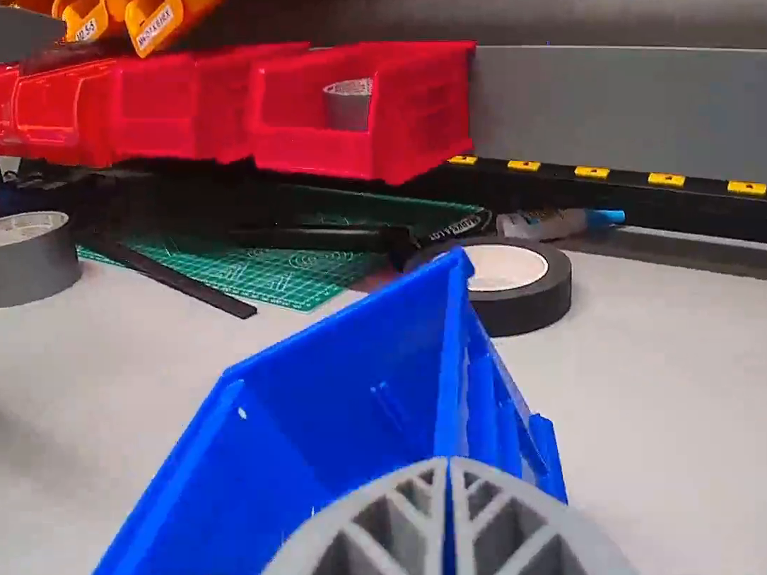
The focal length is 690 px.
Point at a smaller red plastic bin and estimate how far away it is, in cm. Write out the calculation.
Location: (413, 132)
Edge pixels: (250, 114), (469, 112)
Span in pixels = sqrt((469 - 250)^2 + (114 - 112)^2) = 219 px
Physical span: about 15.3 cm
Depth = focal length * physical span / span in pixels = 690 * 15.3 / 219 = 48.2 cm
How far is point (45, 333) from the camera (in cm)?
44.9
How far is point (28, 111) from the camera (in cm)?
55.6
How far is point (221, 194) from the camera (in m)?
0.737
